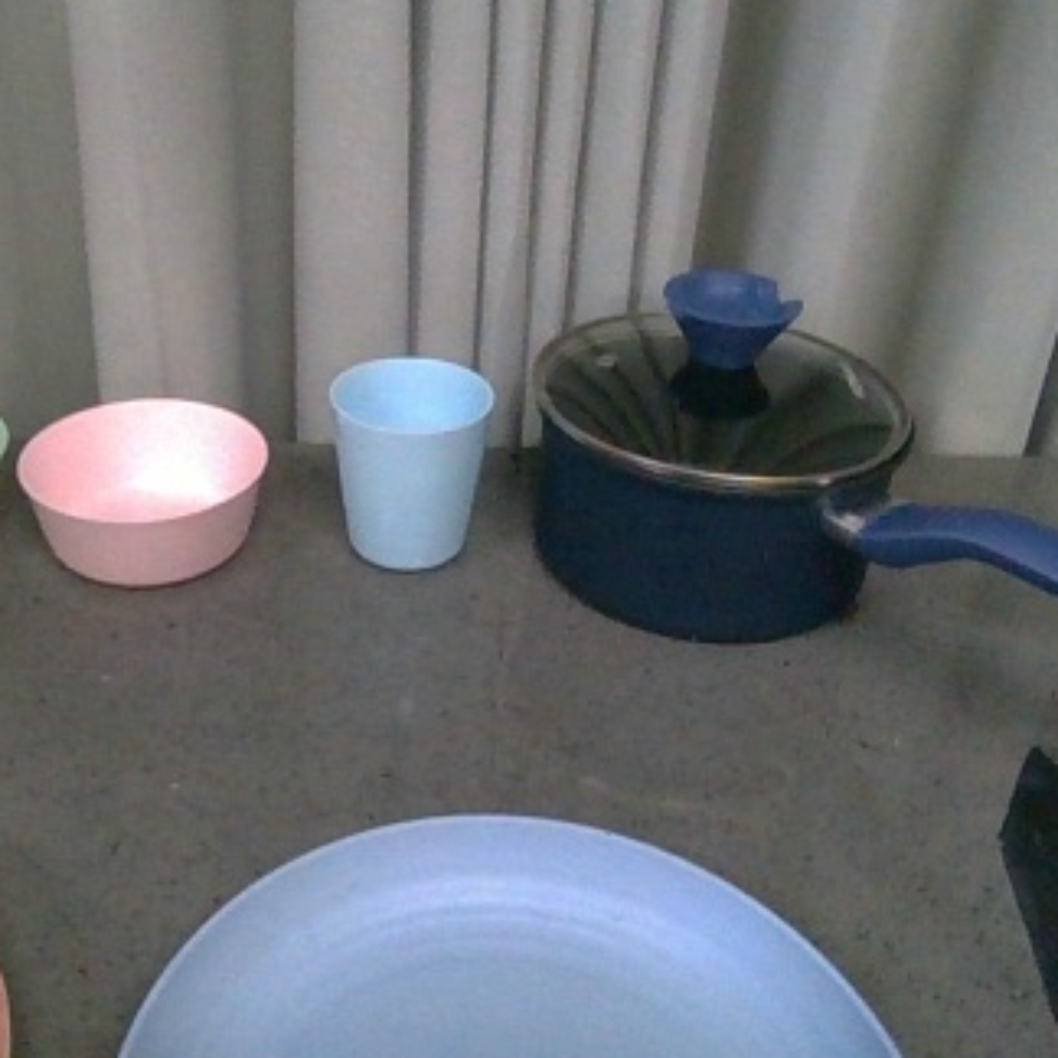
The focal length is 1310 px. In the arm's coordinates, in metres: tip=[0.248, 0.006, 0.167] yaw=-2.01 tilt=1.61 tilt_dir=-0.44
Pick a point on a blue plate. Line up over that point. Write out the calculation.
Blue plate: pixel (517, 1046)
Spot straight below the gripper: below the picture
Gap right in the picture ≈ 0.033 m
Gap up in the picture ≈ 0.190 m
Picture right, in the arm's axes = (cos(yaw), sin(yaw)) = (cos(-2.01), sin(-2.01)) = (-0.425, -0.905)
Picture up, in the arm's axes = (-sin(yaw), cos(yaw)) = (0.905, -0.425)
Move = gap right × picture right + gap up × picture up = 0.033 × (-0.425, -0.905) + 0.190 × (0.905, -0.425) = (0.158, -0.111) m
New position = tip + move = (0.248, 0.006) + (0.158, -0.111) = (0.406, -0.105) m
Distance to move = √(0.158² + (-0.111)²) = 0.193 m
Lined up before moving (within 0.02 m)? 0.193 ≥ 0.02, so no
